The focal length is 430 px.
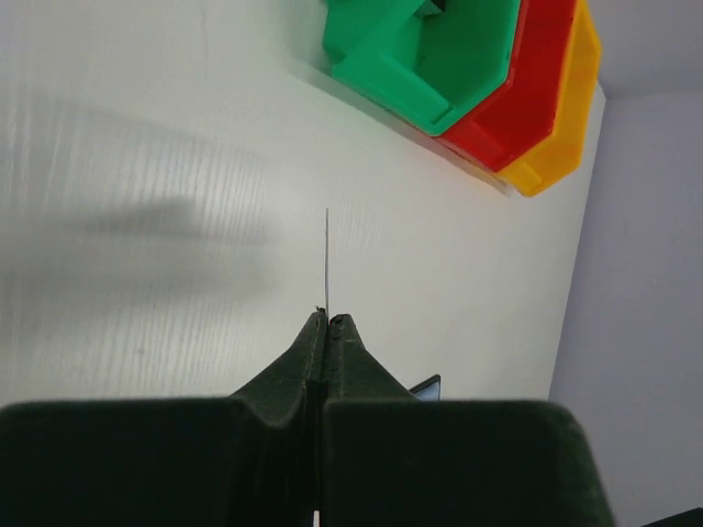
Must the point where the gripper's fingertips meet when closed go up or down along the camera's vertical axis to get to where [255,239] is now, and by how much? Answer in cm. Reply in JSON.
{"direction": "up", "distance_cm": 3.6}

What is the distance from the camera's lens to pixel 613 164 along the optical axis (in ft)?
2.825

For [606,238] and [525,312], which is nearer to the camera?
[525,312]

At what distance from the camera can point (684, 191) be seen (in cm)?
78.4

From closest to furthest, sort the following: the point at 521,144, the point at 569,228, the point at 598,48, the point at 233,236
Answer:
the point at 233,236 → the point at 521,144 → the point at 598,48 → the point at 569,228

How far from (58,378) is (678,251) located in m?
0.944

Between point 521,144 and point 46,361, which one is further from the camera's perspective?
point 521,144

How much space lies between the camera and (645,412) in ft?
2.622

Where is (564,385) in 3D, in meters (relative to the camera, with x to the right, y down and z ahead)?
(0.437, 0.244, 0.891)

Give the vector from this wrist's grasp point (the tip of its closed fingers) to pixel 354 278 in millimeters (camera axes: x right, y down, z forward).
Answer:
(6, -11, 191)

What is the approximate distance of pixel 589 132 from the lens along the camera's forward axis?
0.801 meters

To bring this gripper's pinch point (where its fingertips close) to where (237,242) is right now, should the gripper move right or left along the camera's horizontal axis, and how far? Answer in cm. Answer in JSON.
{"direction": "left", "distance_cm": 6.2}

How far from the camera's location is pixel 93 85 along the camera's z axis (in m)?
0.183

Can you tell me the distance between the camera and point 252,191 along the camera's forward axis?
25.4cm

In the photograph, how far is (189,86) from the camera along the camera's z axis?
214mm

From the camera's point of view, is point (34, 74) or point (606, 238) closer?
point (34, 74)

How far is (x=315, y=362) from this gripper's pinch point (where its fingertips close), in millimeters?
53

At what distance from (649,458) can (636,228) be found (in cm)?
43.2

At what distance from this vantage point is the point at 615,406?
0.831 meters

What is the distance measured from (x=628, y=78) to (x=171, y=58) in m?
0.829

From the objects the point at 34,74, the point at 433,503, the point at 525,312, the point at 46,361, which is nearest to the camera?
the point at 433,503

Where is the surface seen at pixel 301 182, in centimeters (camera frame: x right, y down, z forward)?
(-3.5, -5.6, 28.2)

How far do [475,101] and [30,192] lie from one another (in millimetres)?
280

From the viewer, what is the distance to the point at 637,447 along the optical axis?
0.804m

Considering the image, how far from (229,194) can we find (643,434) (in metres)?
0.901

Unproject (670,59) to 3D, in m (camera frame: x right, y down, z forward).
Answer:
(0.497, -0.329, 0.669)

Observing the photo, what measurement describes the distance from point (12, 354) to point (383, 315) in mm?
264
